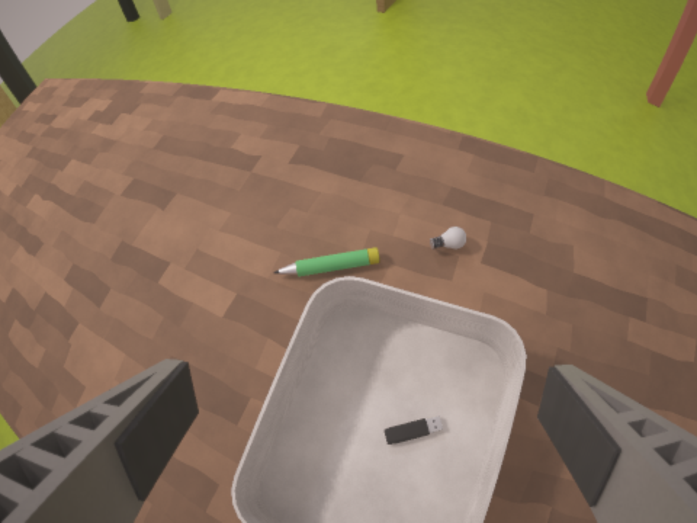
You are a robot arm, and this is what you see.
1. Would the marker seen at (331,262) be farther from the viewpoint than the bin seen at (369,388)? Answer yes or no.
Yes.
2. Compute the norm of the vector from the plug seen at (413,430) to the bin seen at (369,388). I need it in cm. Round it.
Roughly 5 cm in a straight line.
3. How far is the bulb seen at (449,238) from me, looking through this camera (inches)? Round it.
It's 15 in away.
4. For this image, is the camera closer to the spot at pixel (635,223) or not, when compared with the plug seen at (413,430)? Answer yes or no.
No.
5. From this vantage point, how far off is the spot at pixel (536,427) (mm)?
The spot at pixel (536,427) sits about 291 mm away.
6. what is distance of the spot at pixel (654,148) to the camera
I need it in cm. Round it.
Its depth is about 125 cm.
